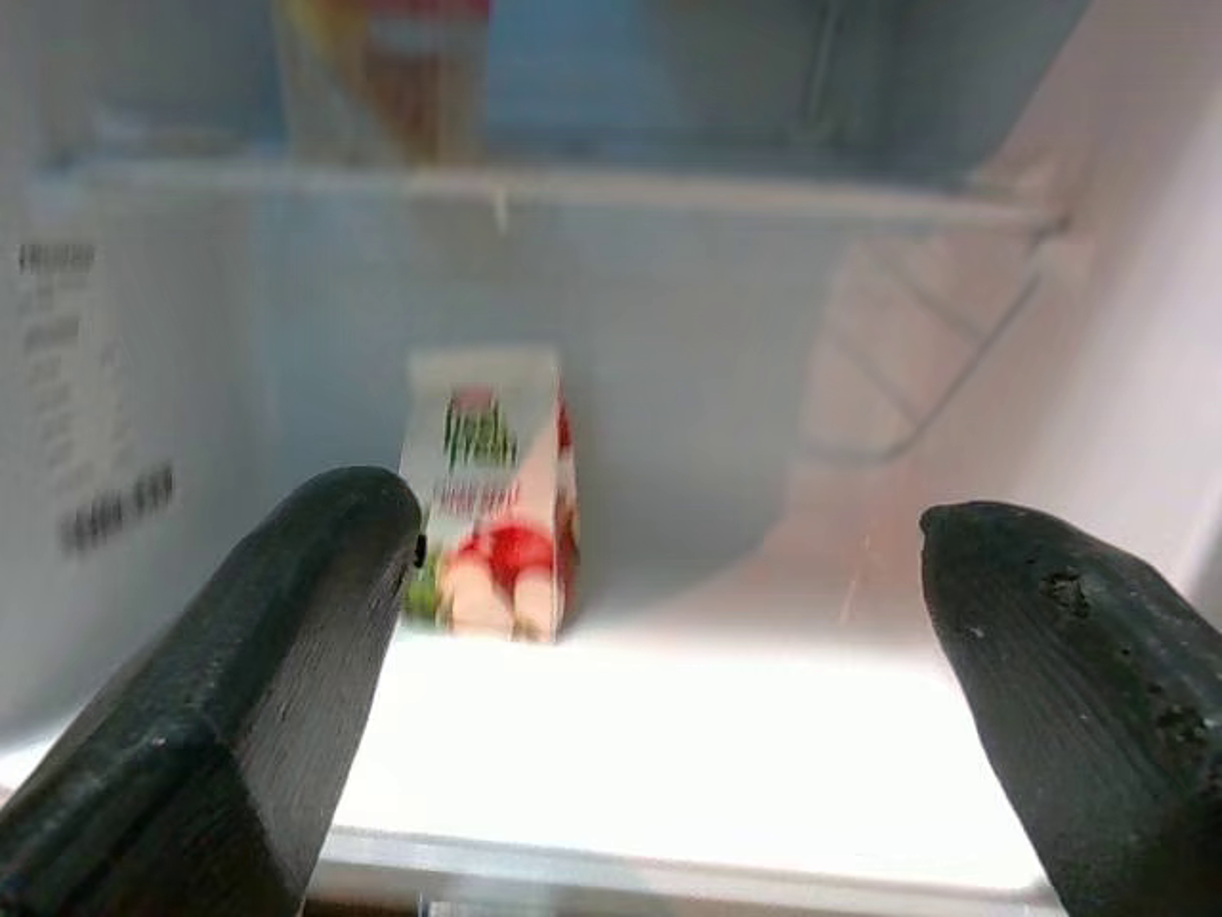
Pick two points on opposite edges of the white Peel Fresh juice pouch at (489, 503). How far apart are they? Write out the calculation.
Real size ~ 12.0 cm
Endpoints: (485, 348), (493, 635)
Apparent size = sqrt((493 - 485)**2 + (635 - 348)**2) = 287 px
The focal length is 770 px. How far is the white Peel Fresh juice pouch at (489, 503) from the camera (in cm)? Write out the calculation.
Distance from the camera = focal length * real size / apparent size = 770 * 12.0 / 287 = 32.2 cm
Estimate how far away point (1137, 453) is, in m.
0.20
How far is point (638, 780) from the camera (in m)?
0.27
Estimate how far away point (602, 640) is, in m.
0.33
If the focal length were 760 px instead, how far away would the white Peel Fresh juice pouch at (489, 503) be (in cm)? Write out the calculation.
Distance from the camera = focal length * real size / apparent size = 760 * 12.0 / 287 = 31.8 cm
